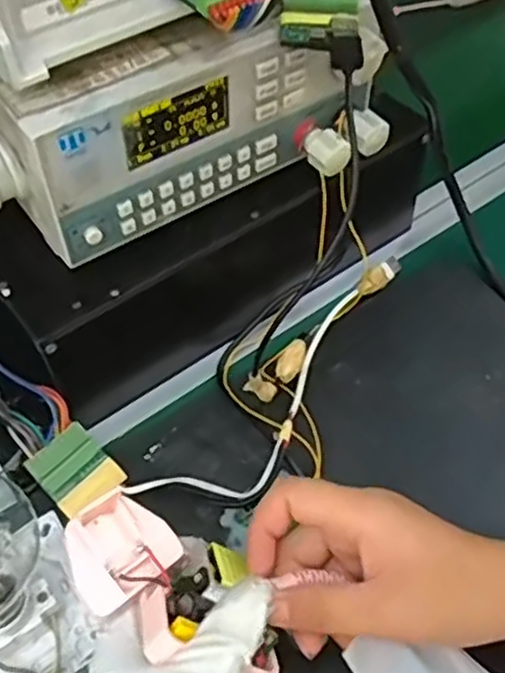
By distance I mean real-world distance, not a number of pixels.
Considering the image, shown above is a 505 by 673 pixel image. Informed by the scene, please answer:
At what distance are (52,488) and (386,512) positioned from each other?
205 mm

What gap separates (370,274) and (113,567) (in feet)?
0.944

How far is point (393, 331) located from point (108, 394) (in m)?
0.201

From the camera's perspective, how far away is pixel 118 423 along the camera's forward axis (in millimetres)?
465

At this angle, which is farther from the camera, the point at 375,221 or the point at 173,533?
the point at 375,221

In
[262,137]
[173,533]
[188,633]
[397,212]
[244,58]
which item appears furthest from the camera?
[397,212]

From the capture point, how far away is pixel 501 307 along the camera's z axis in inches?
19.91

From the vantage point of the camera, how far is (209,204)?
0.428 metres

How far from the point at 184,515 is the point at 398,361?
0.176 metres

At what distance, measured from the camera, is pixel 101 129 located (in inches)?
13.42

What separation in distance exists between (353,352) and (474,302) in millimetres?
101

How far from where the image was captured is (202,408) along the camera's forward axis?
1.518 ft

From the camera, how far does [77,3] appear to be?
328 millimetres

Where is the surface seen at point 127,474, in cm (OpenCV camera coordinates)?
(-7.7, 8.5, 43.7)

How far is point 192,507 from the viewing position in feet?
1.388

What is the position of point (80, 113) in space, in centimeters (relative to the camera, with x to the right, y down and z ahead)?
(-8.1, -10.5, 33.3)

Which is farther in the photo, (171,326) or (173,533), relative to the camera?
(171,326)

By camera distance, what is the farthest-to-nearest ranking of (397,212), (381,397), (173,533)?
1. (397,212)
2. (381,397)
3. (173,533)

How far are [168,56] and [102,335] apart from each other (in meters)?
0.195

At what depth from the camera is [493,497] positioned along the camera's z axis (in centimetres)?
42.8

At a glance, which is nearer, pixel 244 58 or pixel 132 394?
pixel 244 58

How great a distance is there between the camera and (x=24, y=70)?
31.2 cm

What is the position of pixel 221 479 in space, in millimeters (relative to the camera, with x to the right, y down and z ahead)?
(-19, 86, 428)
